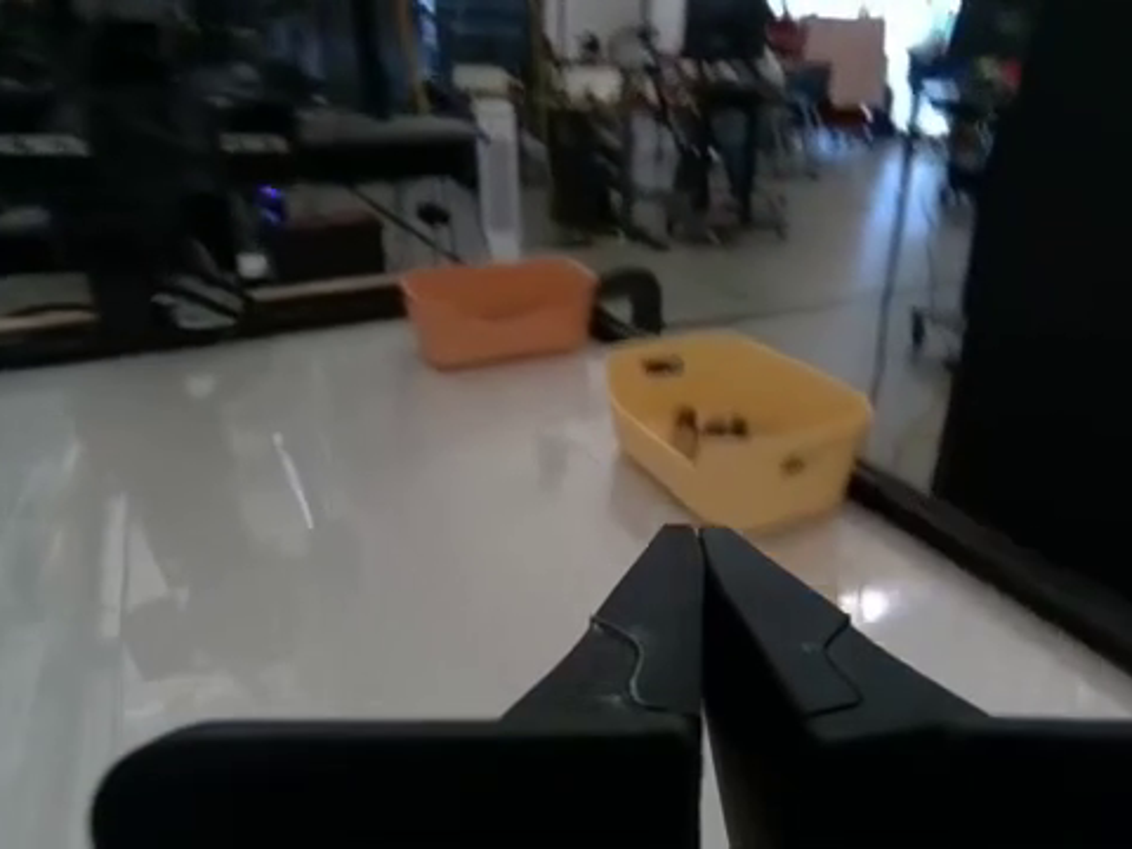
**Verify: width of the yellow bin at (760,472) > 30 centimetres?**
no

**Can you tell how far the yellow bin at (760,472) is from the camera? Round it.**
approx. 38 centimetres

